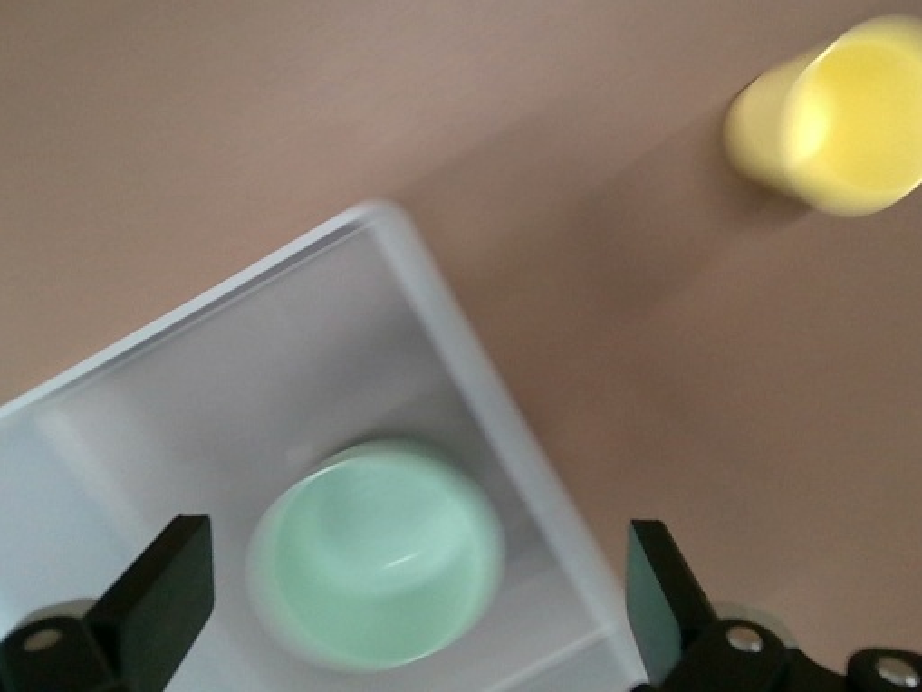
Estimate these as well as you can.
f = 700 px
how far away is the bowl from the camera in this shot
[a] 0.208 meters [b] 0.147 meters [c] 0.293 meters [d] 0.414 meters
[d]
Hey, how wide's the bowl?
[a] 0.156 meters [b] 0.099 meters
[a]
